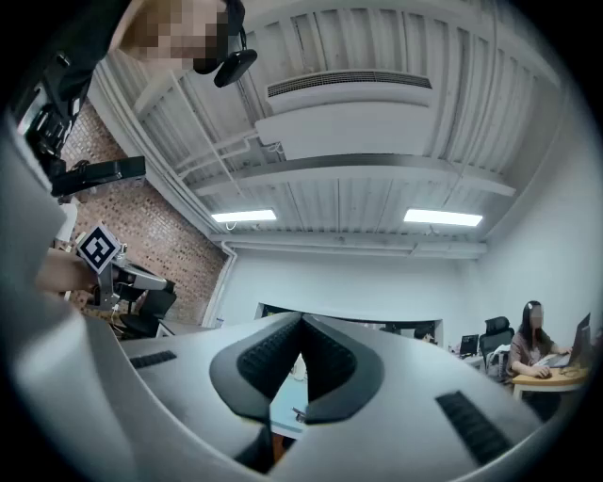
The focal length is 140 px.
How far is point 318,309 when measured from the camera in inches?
90.29

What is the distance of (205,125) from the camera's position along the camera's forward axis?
127.1 centimetres

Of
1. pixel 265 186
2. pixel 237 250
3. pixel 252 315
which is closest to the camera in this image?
pixel 265 186

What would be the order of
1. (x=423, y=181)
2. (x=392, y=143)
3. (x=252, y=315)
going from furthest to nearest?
(x=252, y=315) → (x=423, y=181) → (x=392, y=143)

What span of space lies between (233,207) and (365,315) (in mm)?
3091

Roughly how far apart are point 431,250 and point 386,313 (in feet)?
4.060

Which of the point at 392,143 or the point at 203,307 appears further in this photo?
the point at 203,307

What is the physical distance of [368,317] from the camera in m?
2.020

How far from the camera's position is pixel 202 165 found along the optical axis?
1451 mm

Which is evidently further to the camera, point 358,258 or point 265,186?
point 358,258

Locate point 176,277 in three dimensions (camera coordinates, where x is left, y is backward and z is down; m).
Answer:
(2.246, -2.050, 0.700)

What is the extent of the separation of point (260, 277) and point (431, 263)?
3.446 m

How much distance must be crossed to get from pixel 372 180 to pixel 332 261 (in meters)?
1.636

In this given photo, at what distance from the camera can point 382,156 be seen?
4.191 ft

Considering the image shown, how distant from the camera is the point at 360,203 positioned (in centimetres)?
200.2

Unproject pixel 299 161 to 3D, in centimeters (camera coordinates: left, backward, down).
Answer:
(1.3, -152.3, -89.8)

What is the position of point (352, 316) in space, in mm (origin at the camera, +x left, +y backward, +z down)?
(-871, -2098, 1294)

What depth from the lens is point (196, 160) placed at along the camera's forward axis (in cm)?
162.3

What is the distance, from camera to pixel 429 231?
206.4 centimetres

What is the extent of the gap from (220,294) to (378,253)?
3090 mm

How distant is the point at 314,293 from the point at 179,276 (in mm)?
2524

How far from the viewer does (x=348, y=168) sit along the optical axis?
129.2cm
